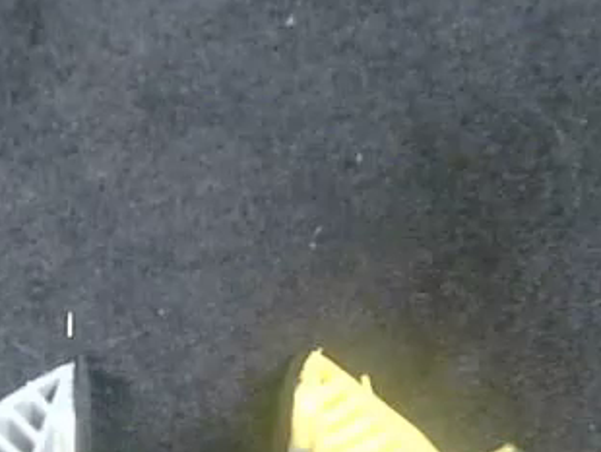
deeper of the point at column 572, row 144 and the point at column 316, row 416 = the point at column 572, row 144
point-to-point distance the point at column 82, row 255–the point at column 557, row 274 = 7.0 cm
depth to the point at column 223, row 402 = 12.6 cm
